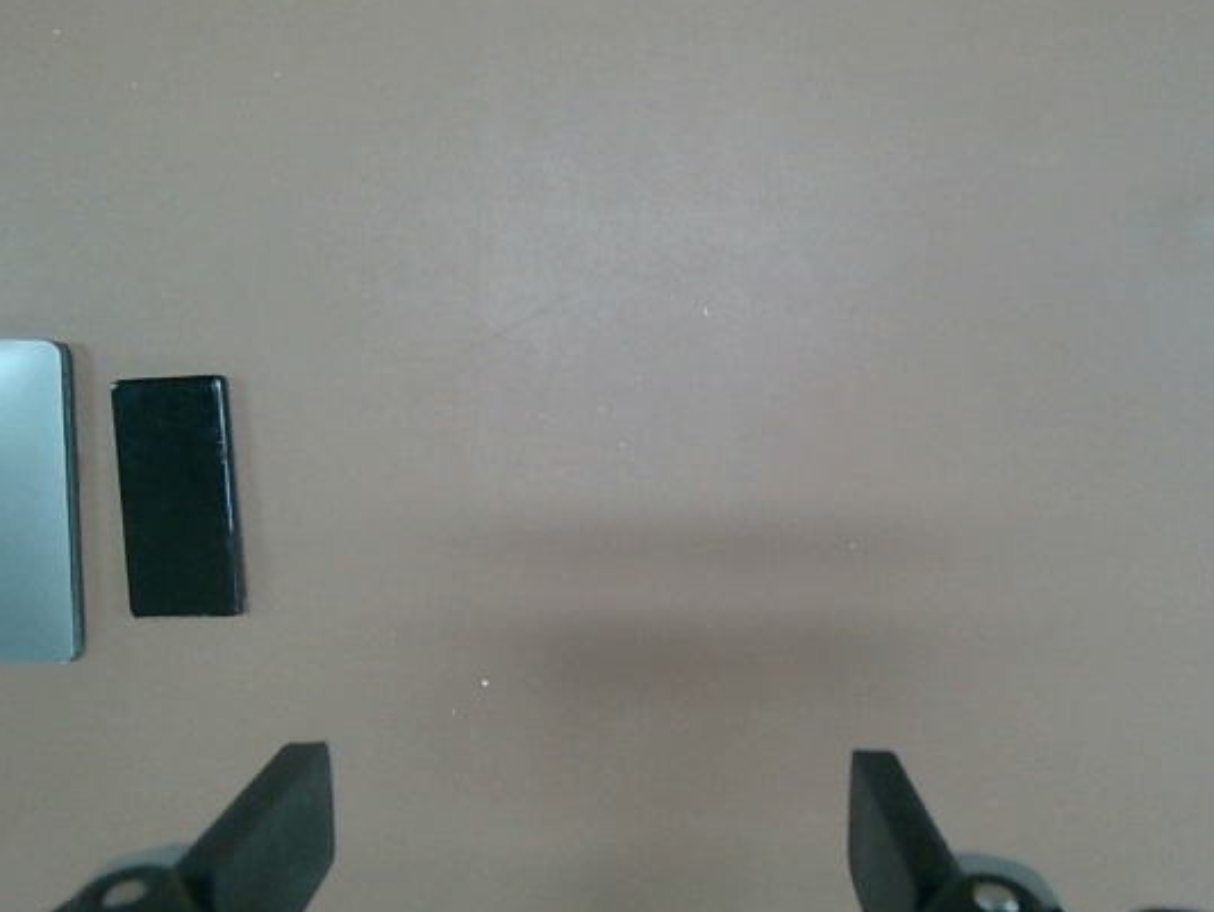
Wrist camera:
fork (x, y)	Fork not found.
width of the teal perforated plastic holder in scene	No teal perforated plastic holder visible.
slim black phone (x, y)	column 178, row 496
